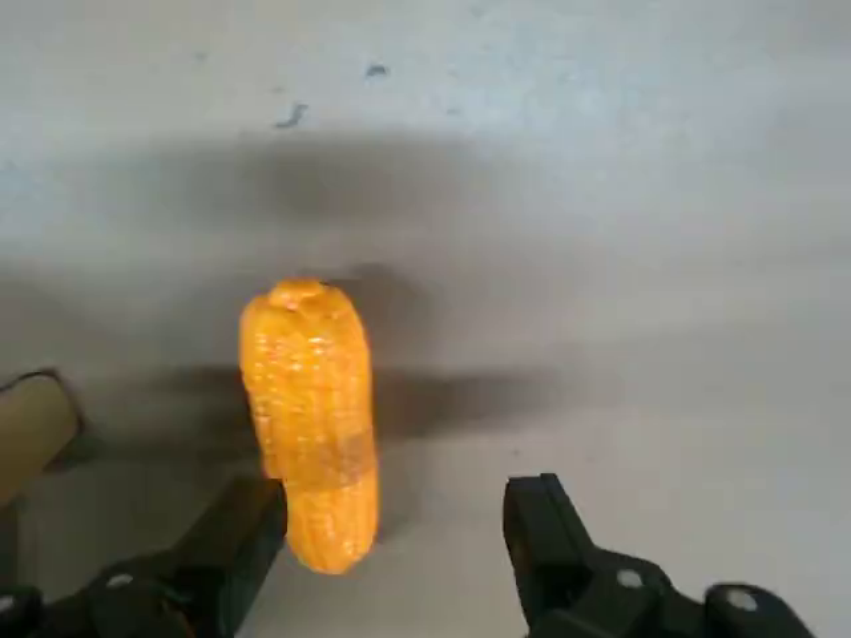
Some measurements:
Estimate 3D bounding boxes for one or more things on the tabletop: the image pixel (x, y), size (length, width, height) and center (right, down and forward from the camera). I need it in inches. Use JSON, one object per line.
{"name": "orange toy corn cob", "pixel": [306, 367], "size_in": [4.8, 1.7, 1.7], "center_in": [-1.6, 1.7, 8.1]}

